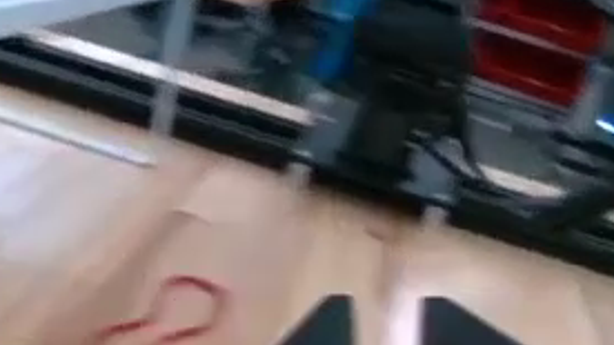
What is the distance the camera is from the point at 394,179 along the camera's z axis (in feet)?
1.783

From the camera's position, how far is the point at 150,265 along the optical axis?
0.385 metres

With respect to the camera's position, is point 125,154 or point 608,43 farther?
point 608,43

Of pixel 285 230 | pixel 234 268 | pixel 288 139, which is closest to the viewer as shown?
pixel 234 268

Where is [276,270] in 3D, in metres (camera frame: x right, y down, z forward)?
(-0.017, 0.057, 0.417)

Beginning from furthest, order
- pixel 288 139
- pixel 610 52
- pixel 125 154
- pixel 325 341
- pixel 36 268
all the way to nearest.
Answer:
pixel 610 52 → pixel 288 139 → pixel 125 154 → pixel 36 268 → pixel 325 341

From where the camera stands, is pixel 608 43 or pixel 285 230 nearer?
pixel 285 230

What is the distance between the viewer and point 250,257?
42.4 cm

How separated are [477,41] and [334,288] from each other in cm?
369.4

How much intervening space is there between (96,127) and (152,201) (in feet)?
0.388

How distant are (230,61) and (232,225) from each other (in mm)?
1927

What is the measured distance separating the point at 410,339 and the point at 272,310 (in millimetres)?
76

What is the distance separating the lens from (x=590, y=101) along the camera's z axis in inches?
147.10

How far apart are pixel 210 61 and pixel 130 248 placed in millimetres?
2005

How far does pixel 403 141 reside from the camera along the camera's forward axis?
1.789ft

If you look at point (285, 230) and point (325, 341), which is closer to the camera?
point (325, 341)

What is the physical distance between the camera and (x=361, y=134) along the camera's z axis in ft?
1.801

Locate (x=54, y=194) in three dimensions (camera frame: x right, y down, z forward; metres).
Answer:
(-0.151, 0.014, 0.433)

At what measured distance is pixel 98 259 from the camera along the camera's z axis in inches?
14.94

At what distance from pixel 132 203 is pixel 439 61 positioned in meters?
0.232

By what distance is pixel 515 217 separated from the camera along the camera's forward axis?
0.544 m

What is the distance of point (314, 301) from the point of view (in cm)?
39.6

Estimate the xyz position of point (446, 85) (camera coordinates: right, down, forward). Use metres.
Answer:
(0.102, -0.063, 0.529)
